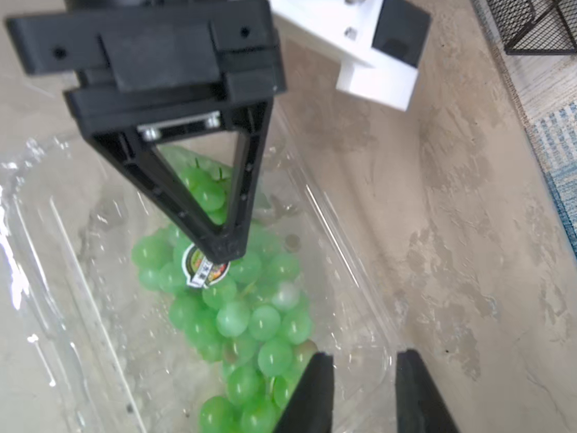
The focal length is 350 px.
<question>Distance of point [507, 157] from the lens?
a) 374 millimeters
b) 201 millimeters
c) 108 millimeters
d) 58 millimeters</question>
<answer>a)</answer>
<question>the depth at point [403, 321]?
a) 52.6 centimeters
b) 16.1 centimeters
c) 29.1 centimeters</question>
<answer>c)</answer>
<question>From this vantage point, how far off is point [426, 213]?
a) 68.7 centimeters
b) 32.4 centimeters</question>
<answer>b)</answer>
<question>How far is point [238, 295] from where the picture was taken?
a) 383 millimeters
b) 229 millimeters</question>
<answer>b)</answer>
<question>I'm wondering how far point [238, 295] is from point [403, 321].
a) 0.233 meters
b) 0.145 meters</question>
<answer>b)</answer>
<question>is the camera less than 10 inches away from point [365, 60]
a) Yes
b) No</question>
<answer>a)</answer>
